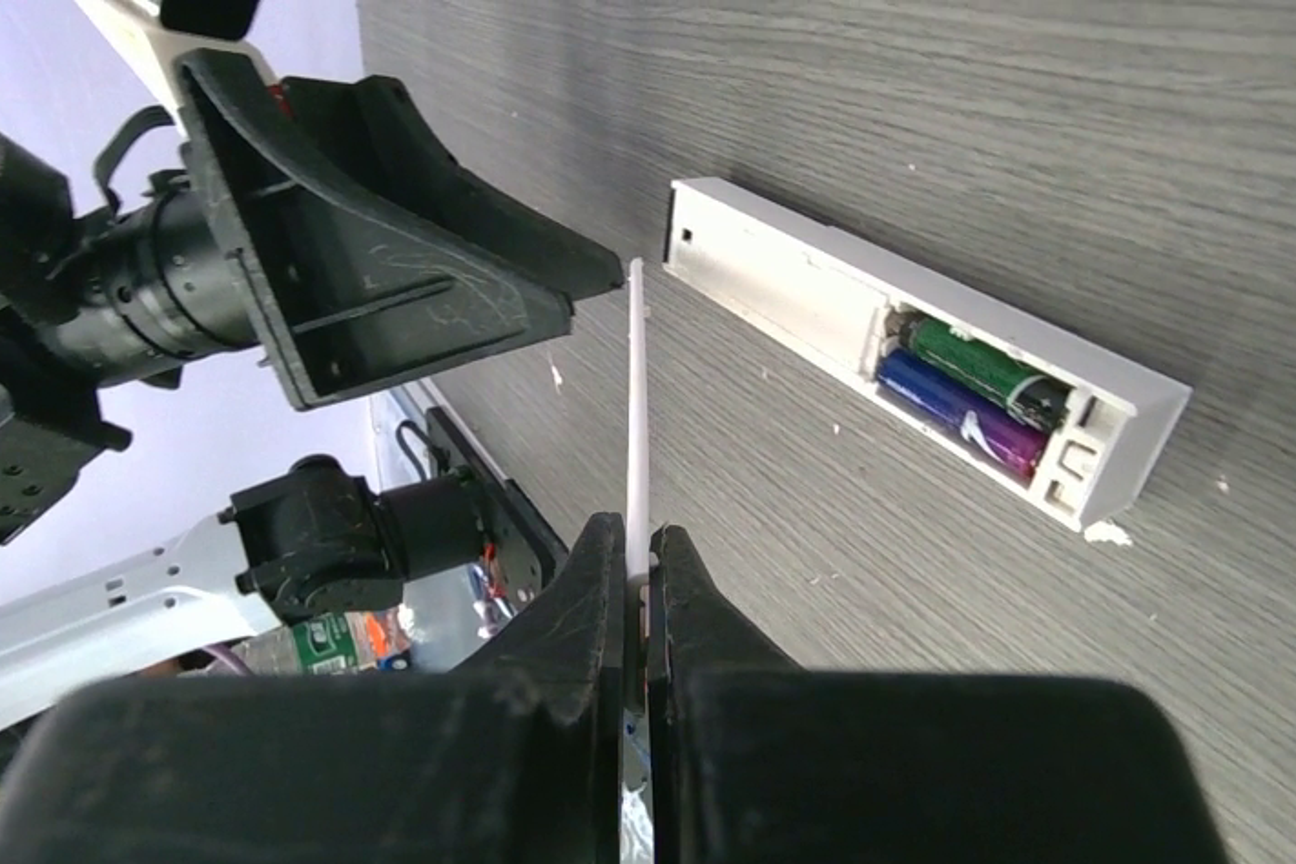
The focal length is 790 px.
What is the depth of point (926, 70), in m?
0.184
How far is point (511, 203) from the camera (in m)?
0.289
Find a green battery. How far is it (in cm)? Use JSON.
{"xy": [999, 378], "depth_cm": 16.3}
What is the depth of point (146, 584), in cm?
43.0
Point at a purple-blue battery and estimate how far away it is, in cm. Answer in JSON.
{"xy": [946, 401], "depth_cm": 17.4}
